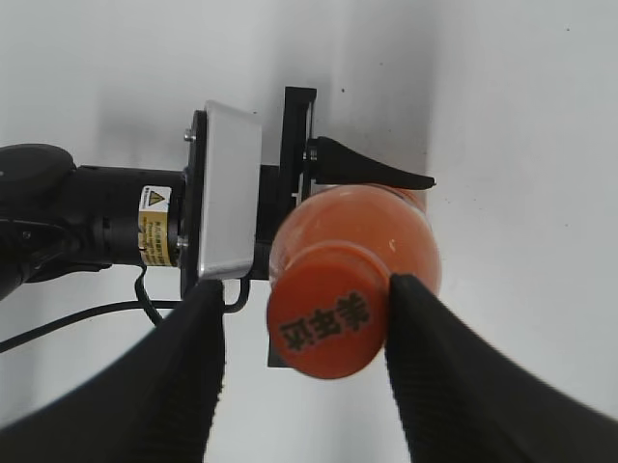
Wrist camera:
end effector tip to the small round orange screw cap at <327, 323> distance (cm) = 1.3
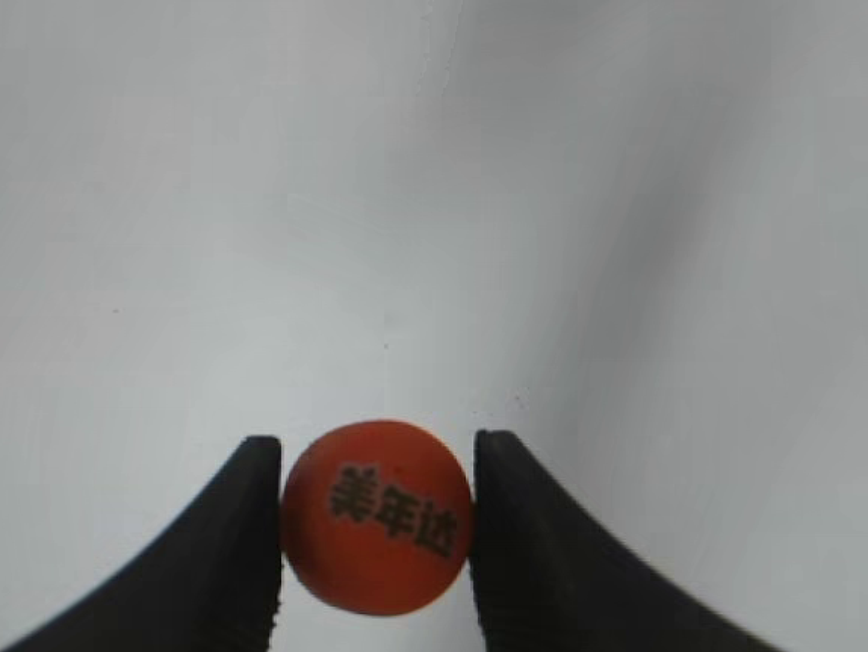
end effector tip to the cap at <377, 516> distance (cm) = 1.7
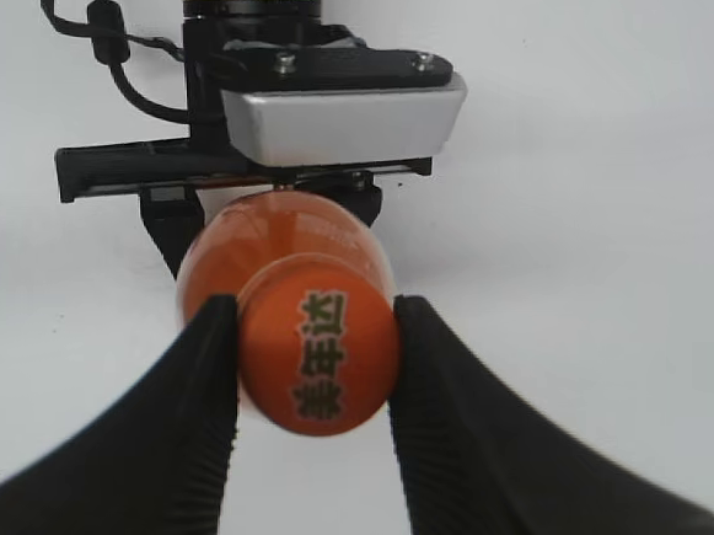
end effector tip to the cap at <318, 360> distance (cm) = 1.7
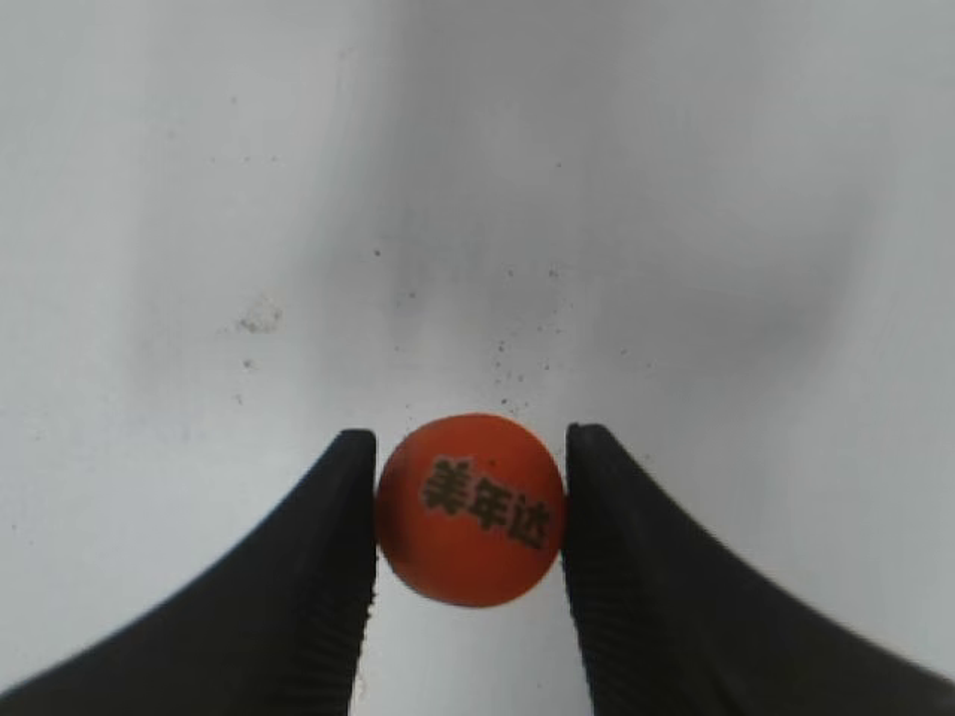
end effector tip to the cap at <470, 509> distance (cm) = 1.8
